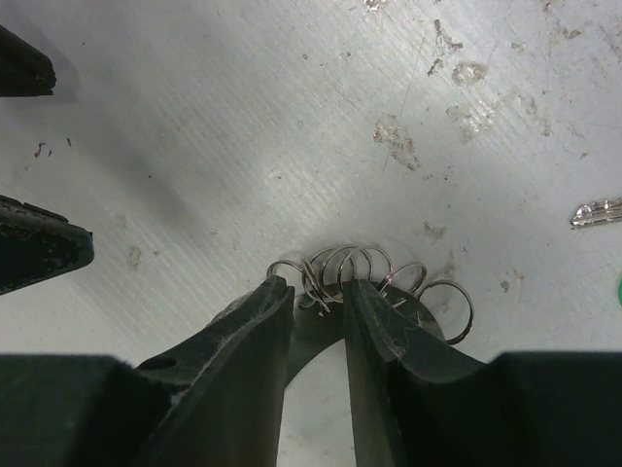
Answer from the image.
Q: What margin of depth does the surface at (60, 322) have over the surface at (417, 36)? I need it in metres. Digits only.
A: 0.069
Q: What's the as-the-crow-flies distance from the surface at (237, 50) to the surface at (417, 36)? I need it in metres. Digits only.
A: 0.065
Q: How much distance separates the camera from the surface at (460, 209)? I need it in metres. Digits only.
A: 0.149
Q: Estimate the distance from the camera to the surface at (360, 258). I need it in metres. Digits only.
A: 0.163
Q: How far does the camera sit from the surface at (336, 72)? I need it in metres. Digits only.
A: 0.149
Q: Along the viewing direction, how far away is the surface at (237, 50)? I need it in metres. Digits only.
A: 0.155
Q: Tell me if the surface at (110, 61) is beyond 0.3 meters from the camera.
A: No
